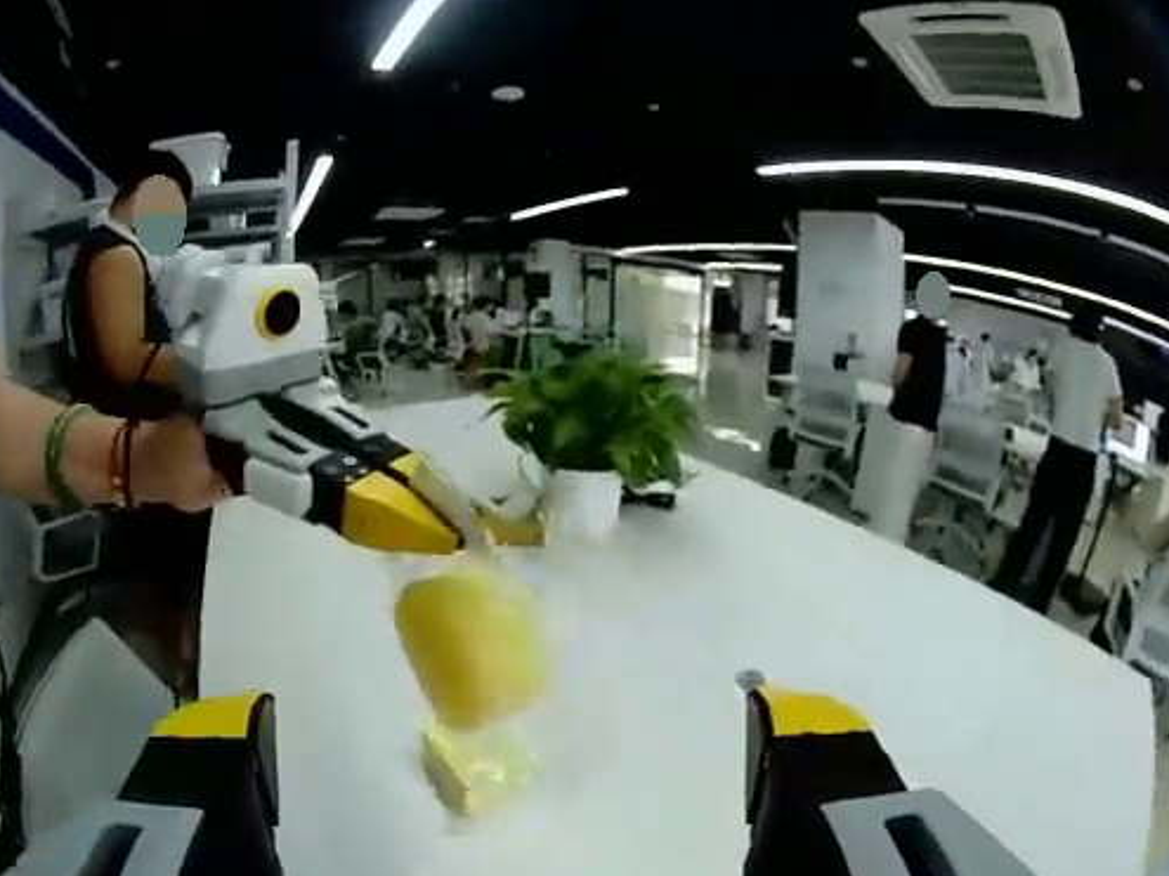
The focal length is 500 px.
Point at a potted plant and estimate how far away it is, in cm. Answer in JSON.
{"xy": [605, 416], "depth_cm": 78.5}
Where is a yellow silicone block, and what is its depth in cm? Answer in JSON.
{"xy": [468, 629], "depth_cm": 19.5}
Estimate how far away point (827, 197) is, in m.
3.828
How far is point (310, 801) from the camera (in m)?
0.363
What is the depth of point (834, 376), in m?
2.992
